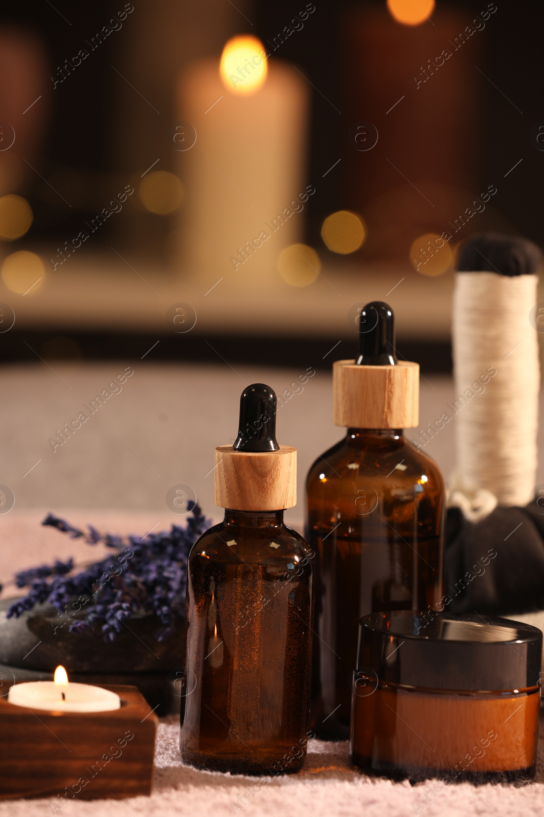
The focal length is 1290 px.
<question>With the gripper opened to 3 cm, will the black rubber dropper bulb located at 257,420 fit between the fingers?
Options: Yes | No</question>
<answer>Yes</answer>
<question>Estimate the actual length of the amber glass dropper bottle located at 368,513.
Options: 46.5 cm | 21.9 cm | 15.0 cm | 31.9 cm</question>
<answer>15.0 cm</answer>
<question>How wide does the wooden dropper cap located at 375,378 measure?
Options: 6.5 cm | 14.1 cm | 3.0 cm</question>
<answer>3.0 cm</answer>
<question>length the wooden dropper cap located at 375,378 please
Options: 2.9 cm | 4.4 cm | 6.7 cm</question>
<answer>4.4 cm</answer>
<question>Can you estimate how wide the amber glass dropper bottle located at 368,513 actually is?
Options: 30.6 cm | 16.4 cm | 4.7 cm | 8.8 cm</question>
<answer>4.7 cm</answer>
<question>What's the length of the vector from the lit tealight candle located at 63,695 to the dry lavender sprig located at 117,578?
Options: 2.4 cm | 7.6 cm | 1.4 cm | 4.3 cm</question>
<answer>7.6 cm</answer>
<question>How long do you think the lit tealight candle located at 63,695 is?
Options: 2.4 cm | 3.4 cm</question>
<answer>3.4 cm</answer>
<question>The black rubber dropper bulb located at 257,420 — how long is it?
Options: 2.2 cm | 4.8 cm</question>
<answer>2.2 cm</answer>
